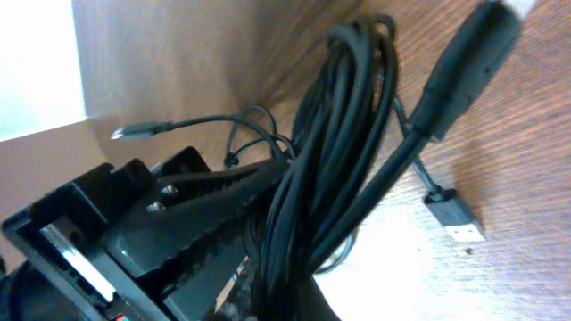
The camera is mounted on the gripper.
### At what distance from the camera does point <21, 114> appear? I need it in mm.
about 678 millimeters

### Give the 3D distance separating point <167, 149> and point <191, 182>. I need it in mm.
about 276 millimeters

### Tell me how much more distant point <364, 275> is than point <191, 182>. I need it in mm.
about 46 millimeters

